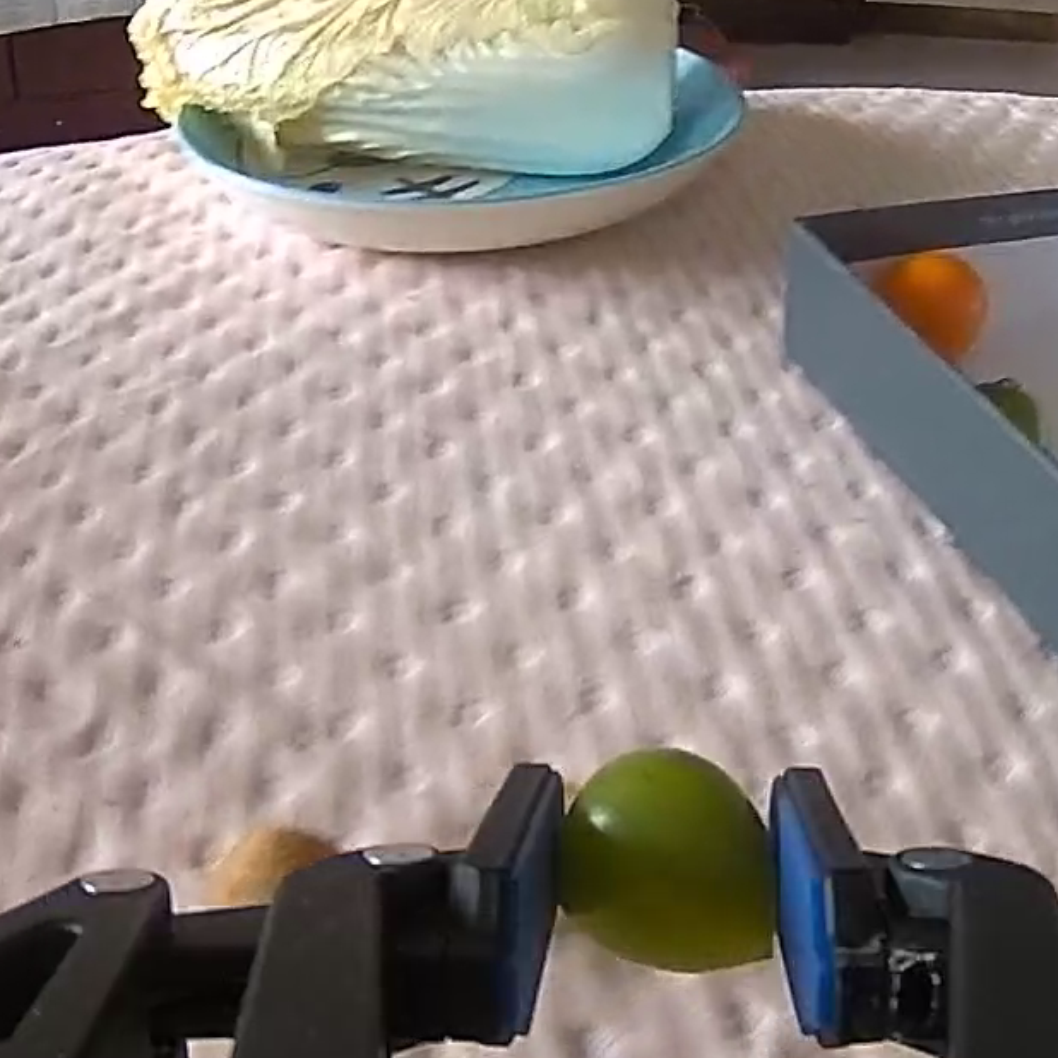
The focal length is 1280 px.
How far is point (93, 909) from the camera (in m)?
0.090
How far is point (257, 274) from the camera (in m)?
0.389
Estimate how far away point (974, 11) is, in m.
2.431
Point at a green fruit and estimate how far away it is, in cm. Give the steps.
Position in the image: (666, 867)
Edges: (666, 750), (666, 969)
Size in pixels = 969 − 750 = 219 px
True size ≈ 2.5 cm
Depth = focal length × true size ÷ size in pixels = 1280 × 2.5 ÷ 219 = 14.6 cm
